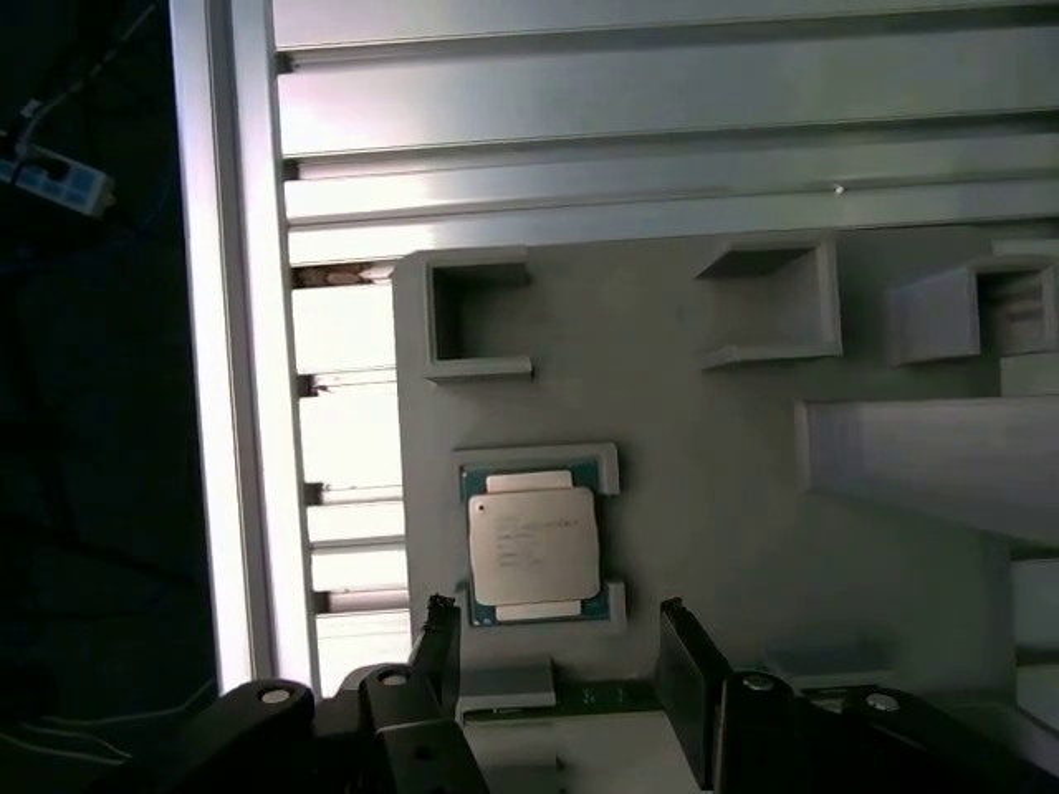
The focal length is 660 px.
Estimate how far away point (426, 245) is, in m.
0.236
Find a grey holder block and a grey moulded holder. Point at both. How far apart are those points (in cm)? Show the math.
Grey holder block: pixel (796, 318), depth ~ 21.0 cm
Grey moulded holder: pixel (450, 280), depth ~ 20.9 cm
Offset across the image ~ 11.2 cm
Depth offset = 21.0 - 20.9 = 0.1 cm
Total distance = sqrt(offset across the image**2 + depth offset**2) = sqrt(11.2**2 + 0.1**2) = 11.2 cm
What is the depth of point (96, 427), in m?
1.034
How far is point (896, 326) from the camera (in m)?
0.227
